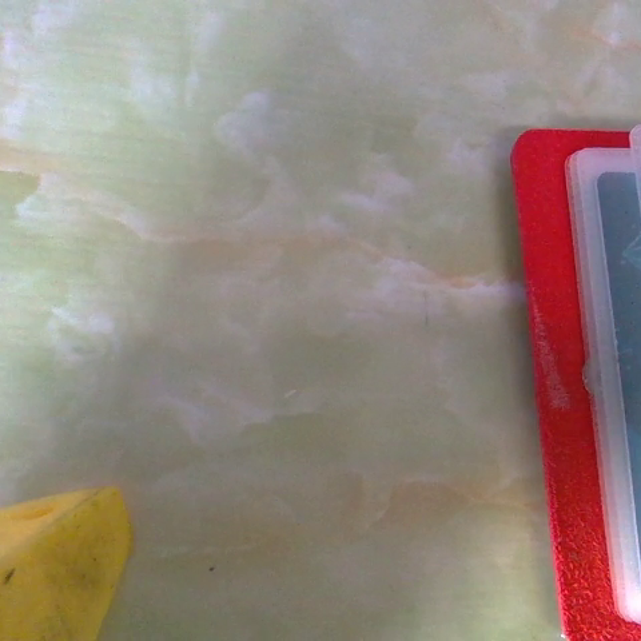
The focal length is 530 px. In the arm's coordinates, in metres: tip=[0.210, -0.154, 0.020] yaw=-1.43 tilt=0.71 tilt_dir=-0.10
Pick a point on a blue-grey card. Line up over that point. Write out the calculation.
Blue-grey card: pixel (624, 346)
Going straight down, the gripper lands at: (376, 477)
Gap right in the picture ≈ 0.049 m
Gap up in the picture ≈ 0.026 m
Picture right, in the arm's axes = (cos(yaw), sin(yaw)) = (cos(-1.43), sin(-1.43)) = (0.140, -0.990)
Picture up, in the arm's axes = (-sin(yaw), cos(yaw)) = (0.990, 0.140)
Move = gap right × picture right + gap up × picture up = 0.049 × (0.140, -0.990) + 0.026 × (0.990, 0.140) = (0.033, -0.045) m
Target = tip + move = (0.210, -0.154) + (0.033, -0.045) = (0.243, -0.199) m
Distance to move = √(0.033² + (-0.045)²) = 0.056 m
Lined up before moving (within 0.02 m)? 0.056 ≥ 0.02, so no
